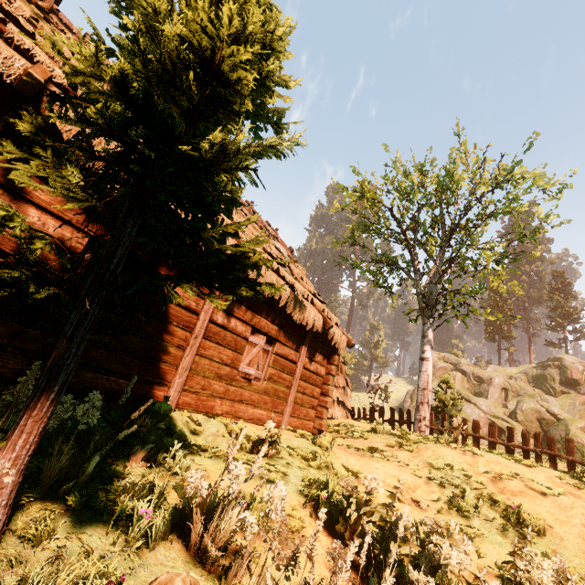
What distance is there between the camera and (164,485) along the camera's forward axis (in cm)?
304

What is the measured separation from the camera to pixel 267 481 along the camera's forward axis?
450 cm

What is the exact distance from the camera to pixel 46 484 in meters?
2.65

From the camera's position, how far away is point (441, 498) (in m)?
5.75

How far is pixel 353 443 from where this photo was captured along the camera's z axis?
340 inches

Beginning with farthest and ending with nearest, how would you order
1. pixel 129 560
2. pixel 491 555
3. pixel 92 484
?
pixel 491 555 → pixel 92 484 → pixel 129 560

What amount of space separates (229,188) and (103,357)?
4.04 m

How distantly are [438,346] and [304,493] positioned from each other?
3197 inches

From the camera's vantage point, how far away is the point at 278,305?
8.27 meters

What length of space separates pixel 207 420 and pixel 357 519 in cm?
327

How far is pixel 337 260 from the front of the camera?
79562mm

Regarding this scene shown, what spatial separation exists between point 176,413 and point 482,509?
610 centimetres

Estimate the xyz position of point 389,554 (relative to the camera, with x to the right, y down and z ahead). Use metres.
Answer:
(0.92, 2.47, 2.76)

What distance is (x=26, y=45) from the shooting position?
3.90 metres

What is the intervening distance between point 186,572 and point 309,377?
7236mm

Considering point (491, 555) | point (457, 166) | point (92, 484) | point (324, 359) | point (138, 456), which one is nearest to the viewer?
point (92, 484)

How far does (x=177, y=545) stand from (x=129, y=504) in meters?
0.62

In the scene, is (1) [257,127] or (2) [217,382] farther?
(2) [217,382]

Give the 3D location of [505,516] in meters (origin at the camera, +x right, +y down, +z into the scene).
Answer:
(4.04, 4.24, 5.53)

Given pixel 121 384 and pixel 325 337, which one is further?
pixel 325 337

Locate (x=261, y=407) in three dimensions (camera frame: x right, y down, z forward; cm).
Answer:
(-81, 305, 777)

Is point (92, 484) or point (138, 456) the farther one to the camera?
point (138, 456)

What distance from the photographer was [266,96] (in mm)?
2953
